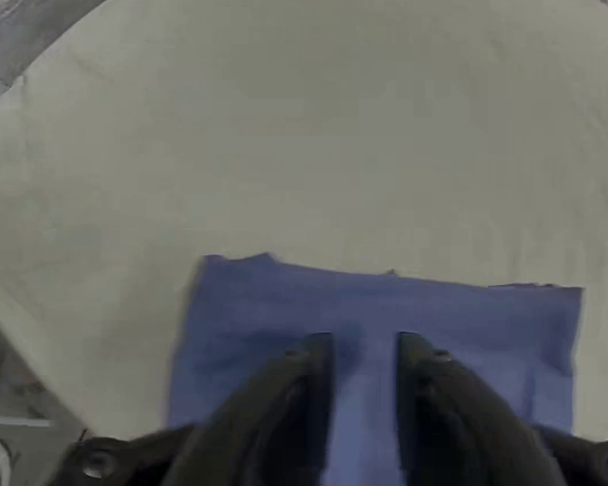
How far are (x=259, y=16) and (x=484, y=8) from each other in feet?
1.020

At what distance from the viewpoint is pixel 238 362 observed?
17.2cm

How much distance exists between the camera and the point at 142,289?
193 mm

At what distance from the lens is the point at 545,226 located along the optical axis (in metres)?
0.212

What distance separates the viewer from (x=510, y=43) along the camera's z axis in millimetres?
294

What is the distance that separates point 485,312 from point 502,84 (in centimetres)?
23.9

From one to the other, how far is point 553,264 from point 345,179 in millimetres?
174

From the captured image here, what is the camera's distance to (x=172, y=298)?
0.192 meters

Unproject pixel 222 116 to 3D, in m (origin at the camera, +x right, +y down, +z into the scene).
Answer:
(-0.065, -0.094, 0.236)

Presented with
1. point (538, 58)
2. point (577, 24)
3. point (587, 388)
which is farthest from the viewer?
point (577, 24)

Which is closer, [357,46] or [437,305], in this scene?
[437,305]

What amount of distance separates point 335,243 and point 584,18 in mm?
692

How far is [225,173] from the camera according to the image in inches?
8.62

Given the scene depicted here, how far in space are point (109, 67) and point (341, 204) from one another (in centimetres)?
26.1

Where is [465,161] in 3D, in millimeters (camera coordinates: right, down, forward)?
(127, -62, 230)

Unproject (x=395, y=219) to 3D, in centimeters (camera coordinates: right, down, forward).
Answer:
(6.1, -1.5, 21.2)

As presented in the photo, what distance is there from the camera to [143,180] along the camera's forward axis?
21.6cm

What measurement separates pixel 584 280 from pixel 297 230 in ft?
0.752

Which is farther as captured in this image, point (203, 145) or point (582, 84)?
point (582, 84)

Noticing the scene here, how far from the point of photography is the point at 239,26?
275 millimetres

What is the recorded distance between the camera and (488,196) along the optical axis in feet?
0.722

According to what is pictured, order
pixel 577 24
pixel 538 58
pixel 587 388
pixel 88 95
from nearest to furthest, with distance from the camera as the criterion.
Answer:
pixel 587 388, pixel 88 95, pixel 538 58, pixel 577 24

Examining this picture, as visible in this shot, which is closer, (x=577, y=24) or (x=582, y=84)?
(x=582, y=84)
